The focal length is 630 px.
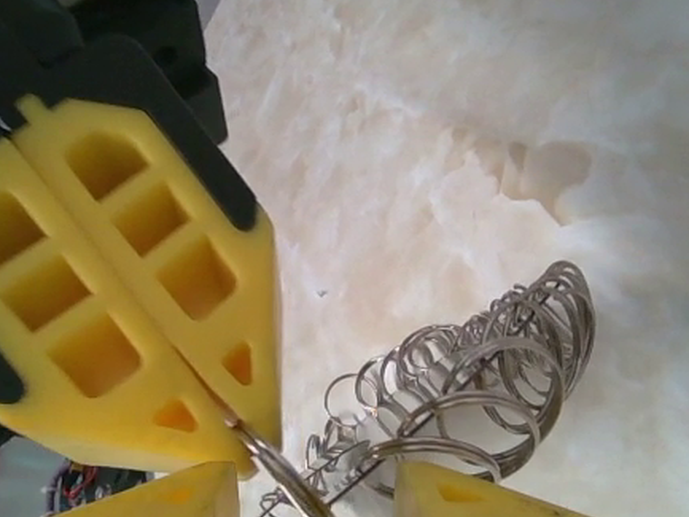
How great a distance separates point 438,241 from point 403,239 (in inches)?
0.87

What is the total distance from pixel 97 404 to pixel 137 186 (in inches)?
1.32

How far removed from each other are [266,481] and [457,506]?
0.239 meters

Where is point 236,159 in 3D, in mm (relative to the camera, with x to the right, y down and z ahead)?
(-81, -73, 462)

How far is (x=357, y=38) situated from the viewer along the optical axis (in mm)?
374

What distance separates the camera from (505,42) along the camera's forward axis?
0.268 m

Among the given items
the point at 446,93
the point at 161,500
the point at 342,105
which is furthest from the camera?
the point at 342,105

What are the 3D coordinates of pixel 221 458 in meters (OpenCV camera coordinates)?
(-0.019, 0.030, 0.094)

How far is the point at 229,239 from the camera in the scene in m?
0.100

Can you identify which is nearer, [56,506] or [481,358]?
[481,358]

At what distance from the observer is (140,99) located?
0.327ft

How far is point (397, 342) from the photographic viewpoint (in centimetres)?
25.9

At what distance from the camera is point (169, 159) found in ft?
0.325

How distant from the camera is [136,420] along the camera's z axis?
0.298 ft

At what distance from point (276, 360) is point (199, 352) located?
0.47 inches

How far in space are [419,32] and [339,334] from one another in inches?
6.30

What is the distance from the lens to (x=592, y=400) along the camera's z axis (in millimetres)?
185

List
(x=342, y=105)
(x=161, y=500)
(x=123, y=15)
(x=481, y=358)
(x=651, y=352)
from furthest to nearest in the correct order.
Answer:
1. (x=342, y=105)
2. (x=481, y=358)
3. (x=651, y=352)
4. (x=123, y=15)
5. (x=161, y=500)

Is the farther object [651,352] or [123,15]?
[651,352]

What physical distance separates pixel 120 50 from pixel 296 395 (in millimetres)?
226

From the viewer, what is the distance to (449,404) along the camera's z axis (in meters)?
0.207

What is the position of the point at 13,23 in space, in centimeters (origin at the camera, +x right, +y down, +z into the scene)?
(-5.3, -3.8, 9.8)

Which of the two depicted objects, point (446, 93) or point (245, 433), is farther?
point (446, 93)
